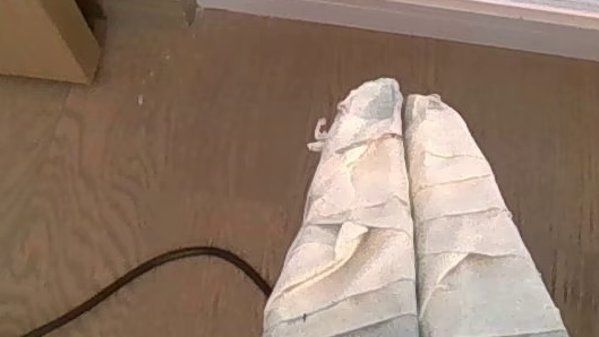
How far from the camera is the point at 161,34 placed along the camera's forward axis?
2.793 feet

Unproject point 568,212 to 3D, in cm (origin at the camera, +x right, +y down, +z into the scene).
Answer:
(28.1, 4.5, 75.3)

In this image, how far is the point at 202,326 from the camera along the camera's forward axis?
72.4 cm

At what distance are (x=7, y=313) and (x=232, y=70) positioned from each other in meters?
0.345

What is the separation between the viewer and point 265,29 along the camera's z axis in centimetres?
85.0

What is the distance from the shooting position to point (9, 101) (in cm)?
82.5

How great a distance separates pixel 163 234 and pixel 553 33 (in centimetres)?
47.4

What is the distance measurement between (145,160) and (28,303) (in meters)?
0.184

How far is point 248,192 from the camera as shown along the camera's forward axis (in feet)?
2.538

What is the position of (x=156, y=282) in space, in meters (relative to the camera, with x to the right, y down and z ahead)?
(-0.141, 0.113, 0.742)

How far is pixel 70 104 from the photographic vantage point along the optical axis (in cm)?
82.1

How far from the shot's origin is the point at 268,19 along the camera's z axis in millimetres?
856

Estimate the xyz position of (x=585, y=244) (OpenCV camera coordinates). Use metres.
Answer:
(0.293, 0.078, 0.739)

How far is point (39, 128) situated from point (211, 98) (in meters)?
0.191

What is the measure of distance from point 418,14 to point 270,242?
30.1cm

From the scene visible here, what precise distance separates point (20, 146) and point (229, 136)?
8.92 inches

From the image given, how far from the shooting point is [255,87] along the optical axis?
822 mm

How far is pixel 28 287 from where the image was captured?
0.745 meters
